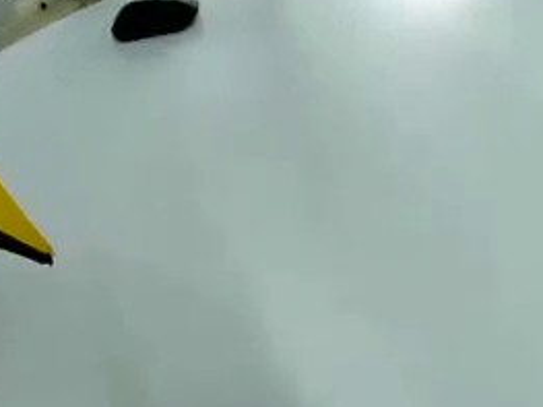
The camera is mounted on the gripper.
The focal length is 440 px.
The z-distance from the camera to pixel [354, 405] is 19.0 centimetres.
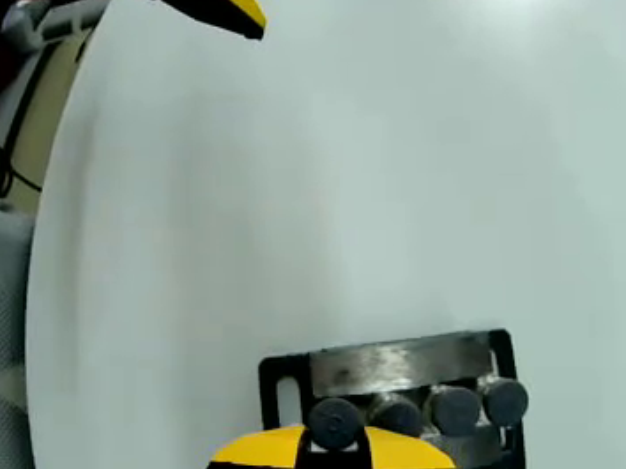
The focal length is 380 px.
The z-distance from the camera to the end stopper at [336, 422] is 11.0 centimetres.
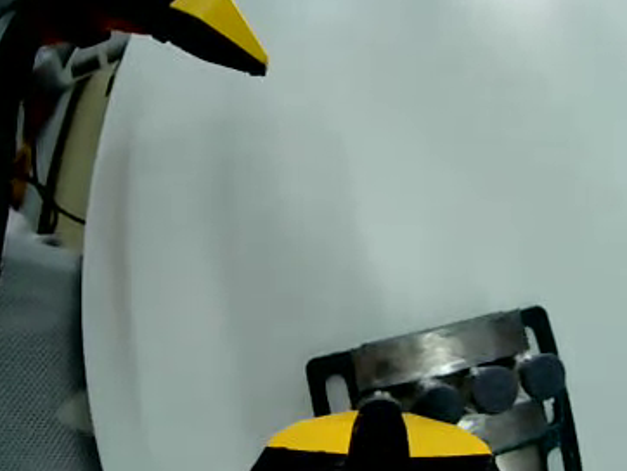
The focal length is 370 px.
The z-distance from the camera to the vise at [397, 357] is 14.7 centimetres.
